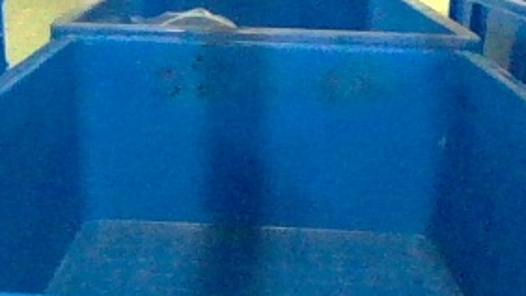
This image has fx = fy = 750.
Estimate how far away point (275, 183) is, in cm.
62.1
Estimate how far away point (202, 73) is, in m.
0.587
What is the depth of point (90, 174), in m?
0.613
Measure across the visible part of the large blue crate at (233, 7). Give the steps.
True span: about 34.6 cm
Edges: (85, 4), (437, 13)
Span in the image = sqrt((437 - 85)^2 + (13 - 4)^2) = 352 px
